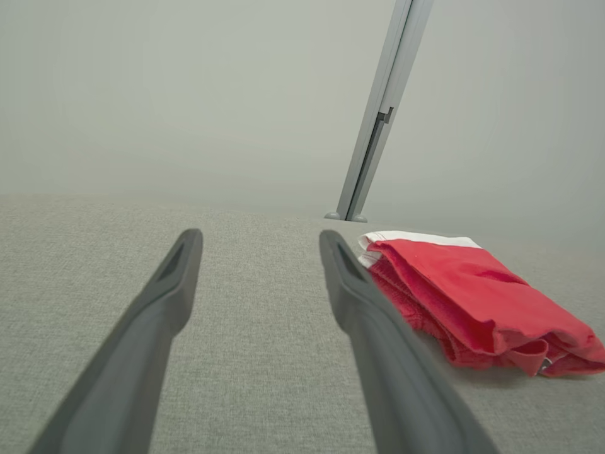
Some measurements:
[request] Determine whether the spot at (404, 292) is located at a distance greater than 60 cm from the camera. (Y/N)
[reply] N
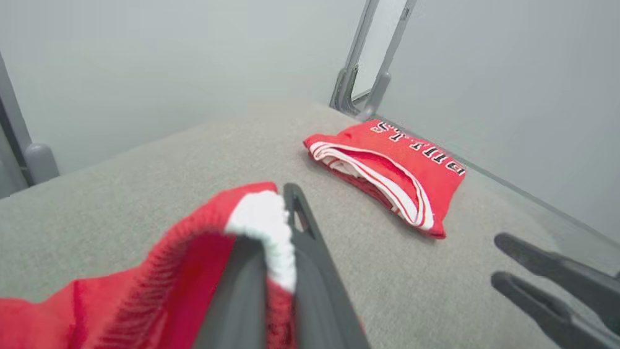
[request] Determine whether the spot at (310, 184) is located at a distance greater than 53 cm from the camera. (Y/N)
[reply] N
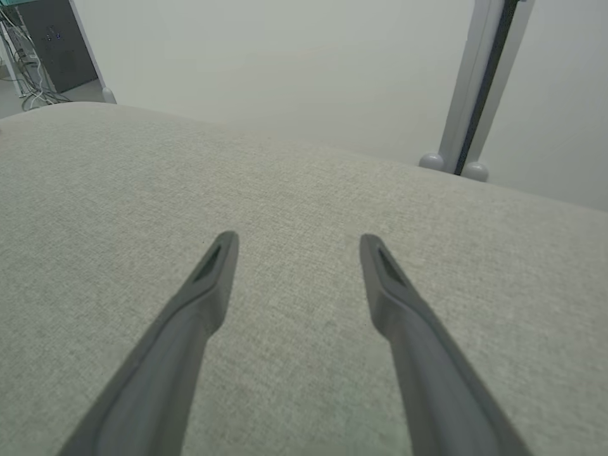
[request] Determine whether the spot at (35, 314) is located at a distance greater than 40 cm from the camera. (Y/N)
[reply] N
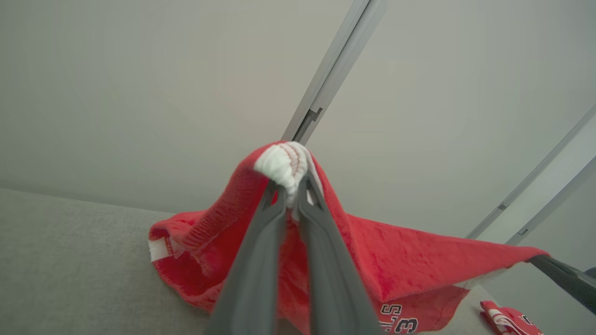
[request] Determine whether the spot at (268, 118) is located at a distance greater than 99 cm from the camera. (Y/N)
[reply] N
